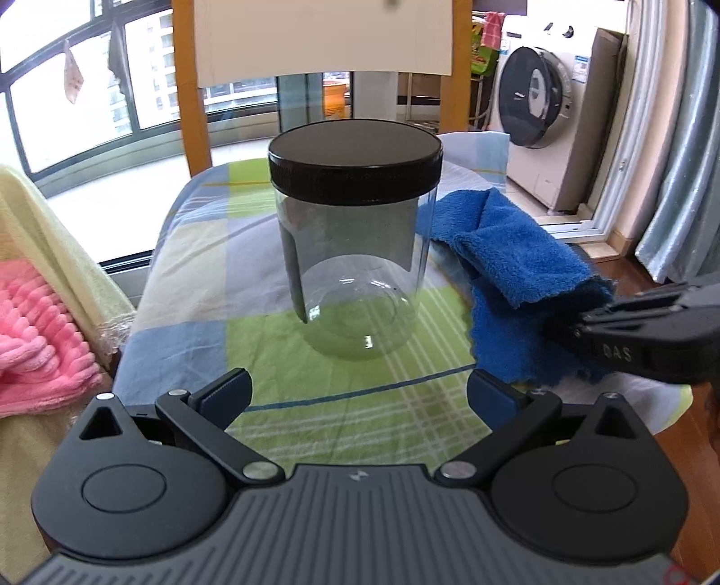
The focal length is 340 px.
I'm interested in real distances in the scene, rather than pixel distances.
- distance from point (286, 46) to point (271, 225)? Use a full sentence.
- As the crow flies, point (286, 46) to point (271, 225) is 23.1 cm.
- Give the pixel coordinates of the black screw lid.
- (355, 157)
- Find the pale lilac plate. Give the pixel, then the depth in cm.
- I can't see the pale lilac plate here.
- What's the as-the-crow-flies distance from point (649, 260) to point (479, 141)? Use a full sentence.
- In the real scene, point (649, 260) and point (479, 141) are separated by 110.2 cm, point to point.
